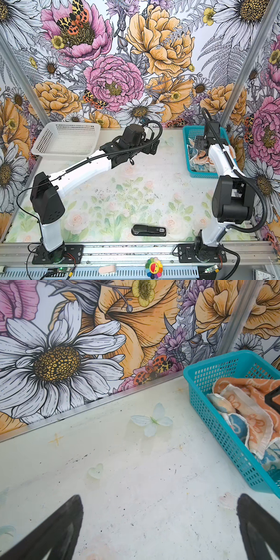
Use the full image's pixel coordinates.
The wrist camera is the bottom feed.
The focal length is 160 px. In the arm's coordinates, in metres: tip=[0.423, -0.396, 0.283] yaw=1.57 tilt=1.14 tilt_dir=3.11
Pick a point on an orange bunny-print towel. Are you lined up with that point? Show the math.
Orange bunny-print towel: pixel (255, 394)
Going straight down, the gripper lands at: (148, 536)
Offset right in the image ≈ 0.268 m
Offset up in the image ≈ 0.278 m
Image right, in the arm's axes = (cos(yaw), sin(yaw)) = (cos(1.57), sin(1.57)) = (0.001, 1.000)
Image up, in the arm's axes = (-sin(yaw), cos(yaw)) = (-1.000, 0.001)
Move = offset right · image right + offset up · image up = 0.268 · (0.001, 1.000) + 0.278 · (-1.000, 0.001) = (-0.278, 0.268) m
Goal = tip + move = (0.423, -0.396) + (-0.278, 0.268) = (0.145, -0.128) m
Distance to move = √((-0.278)² + 0.268²) = 0.386 m
Lined up (within 0.02 m)? 0.386 ≥ 0.02, so no
